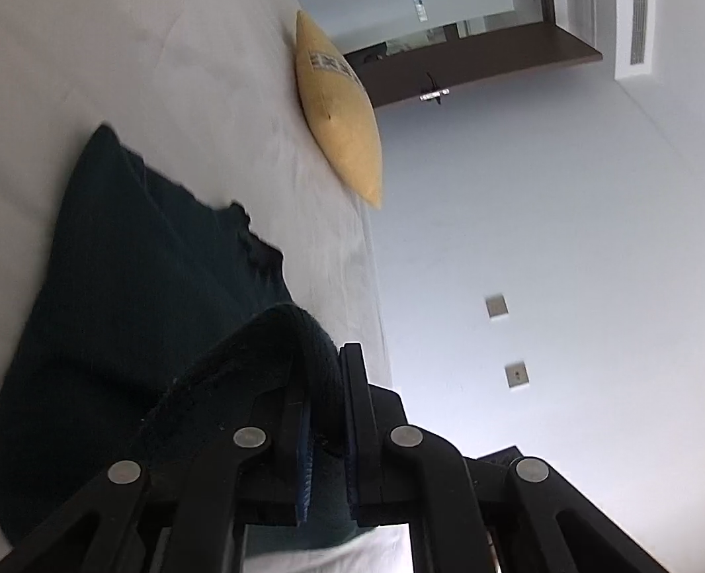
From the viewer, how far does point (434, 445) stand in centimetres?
7.7

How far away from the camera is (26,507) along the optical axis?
0.463 feet

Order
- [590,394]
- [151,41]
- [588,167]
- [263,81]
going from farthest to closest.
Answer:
[588,167]
[590,394]
[263,81]
[151,41]

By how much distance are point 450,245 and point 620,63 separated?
2.123 metres

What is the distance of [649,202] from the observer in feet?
6.215

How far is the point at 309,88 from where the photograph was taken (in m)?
0.857

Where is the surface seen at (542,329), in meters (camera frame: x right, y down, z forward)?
(0.917, 0.217, 1.825)

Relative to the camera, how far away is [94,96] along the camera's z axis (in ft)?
0.872

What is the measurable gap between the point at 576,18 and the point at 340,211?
3143mm

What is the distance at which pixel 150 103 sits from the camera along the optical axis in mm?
345

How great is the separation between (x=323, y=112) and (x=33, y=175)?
738 mm

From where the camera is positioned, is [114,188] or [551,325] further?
[551,325]

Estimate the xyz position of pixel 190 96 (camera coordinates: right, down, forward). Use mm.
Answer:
(-193, -226, 427)

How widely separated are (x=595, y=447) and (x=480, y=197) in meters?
1.483

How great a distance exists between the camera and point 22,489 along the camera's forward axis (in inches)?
5.70

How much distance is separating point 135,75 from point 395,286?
1891 mm

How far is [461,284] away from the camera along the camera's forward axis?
80.71 inches

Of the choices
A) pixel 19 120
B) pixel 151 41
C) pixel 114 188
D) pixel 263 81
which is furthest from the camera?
pixel 263 81

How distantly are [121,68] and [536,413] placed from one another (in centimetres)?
189.6

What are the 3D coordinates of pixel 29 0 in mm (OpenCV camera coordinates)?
(-249, -217, 182)

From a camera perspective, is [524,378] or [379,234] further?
[379,234]

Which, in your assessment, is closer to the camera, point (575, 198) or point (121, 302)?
point (121, 302)

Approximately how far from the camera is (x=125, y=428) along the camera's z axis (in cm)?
23.2
